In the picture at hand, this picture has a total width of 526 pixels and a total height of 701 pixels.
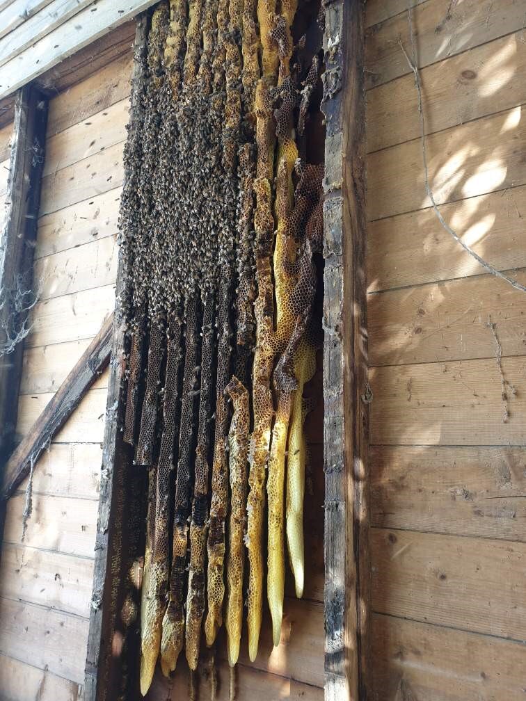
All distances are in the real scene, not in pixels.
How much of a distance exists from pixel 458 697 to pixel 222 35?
1.70m

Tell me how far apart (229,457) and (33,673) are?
1258 mm

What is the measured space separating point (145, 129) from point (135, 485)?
1.05 meters

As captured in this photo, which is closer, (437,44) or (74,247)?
(437,44)

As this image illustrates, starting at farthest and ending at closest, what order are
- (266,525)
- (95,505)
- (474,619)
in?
1. (95,505)
2. (266,525)
3. (474,619)

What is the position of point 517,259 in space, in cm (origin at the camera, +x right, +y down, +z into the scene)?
(53, -19, 113)

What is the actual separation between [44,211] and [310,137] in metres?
1.35

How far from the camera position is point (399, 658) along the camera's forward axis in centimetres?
111

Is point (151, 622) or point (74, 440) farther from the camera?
point (74, 440)

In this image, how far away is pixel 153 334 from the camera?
1.51 metres

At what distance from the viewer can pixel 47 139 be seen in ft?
7.84

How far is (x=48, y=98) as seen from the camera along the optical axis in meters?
2.42

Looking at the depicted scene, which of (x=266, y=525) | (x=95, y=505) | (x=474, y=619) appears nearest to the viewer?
(x=474, y=619)

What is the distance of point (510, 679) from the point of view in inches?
39.3

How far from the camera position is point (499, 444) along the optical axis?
1083 mm

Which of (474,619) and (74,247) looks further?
(74,247)

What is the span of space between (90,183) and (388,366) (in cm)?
149

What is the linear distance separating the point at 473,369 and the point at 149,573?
0.91m

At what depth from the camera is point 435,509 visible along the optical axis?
113 centimetres

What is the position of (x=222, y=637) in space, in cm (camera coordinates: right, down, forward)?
(-10, 69, 133)

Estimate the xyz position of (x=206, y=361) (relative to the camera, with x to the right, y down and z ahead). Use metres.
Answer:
(-0.14, 0.03, 1.38)

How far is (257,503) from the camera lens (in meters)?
1.21

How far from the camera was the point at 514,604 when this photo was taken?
1.01 m
